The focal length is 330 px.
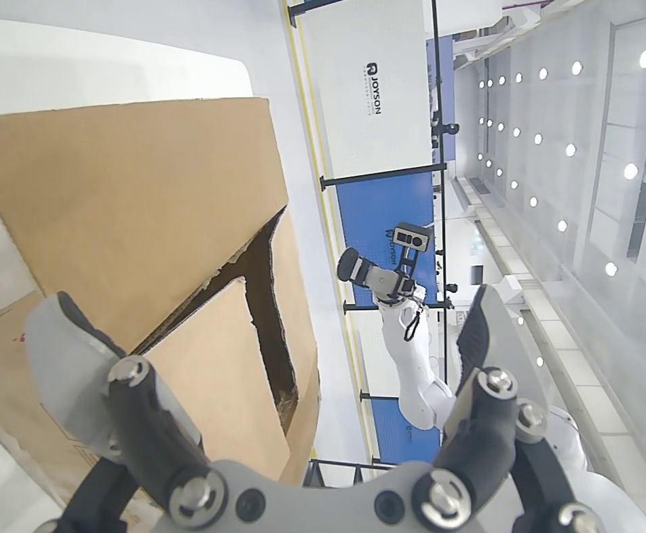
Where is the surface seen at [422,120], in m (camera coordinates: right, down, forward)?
(0.845, -1.240, 2.769)

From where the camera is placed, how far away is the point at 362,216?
3327 millimetres

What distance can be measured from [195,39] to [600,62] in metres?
5.697

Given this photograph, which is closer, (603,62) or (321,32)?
(321,32)

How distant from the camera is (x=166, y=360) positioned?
7.16 inches

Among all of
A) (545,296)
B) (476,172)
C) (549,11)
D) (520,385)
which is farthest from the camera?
(476,172)

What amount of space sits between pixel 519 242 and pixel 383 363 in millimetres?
4642

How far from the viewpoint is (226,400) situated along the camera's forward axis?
23.6 centimetres

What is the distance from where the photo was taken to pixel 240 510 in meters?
0.055

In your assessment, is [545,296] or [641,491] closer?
[641,491]

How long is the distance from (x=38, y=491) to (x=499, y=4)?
5.572 meters

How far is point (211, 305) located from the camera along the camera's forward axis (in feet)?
0.705

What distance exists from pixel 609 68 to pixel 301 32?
453.3 cm

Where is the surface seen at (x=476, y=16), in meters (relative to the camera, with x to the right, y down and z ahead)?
(1.893, -3.078, 3.919)

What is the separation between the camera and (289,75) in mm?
2677

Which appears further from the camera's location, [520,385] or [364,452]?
[364,452]

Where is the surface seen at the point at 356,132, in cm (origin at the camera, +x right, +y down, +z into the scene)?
(30.2, -120.4, 294.9)

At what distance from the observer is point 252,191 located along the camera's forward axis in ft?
0.973

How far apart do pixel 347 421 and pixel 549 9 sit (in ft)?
19.926

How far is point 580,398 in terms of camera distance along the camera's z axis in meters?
4.569

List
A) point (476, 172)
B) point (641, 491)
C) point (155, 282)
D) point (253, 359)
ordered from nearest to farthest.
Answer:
1. point (155, 282)
2. point (253, 359)
3. point (641, 491)
4. point (476, 172)

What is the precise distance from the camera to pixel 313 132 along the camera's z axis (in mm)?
3036

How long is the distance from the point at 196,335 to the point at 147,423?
0.141 meters
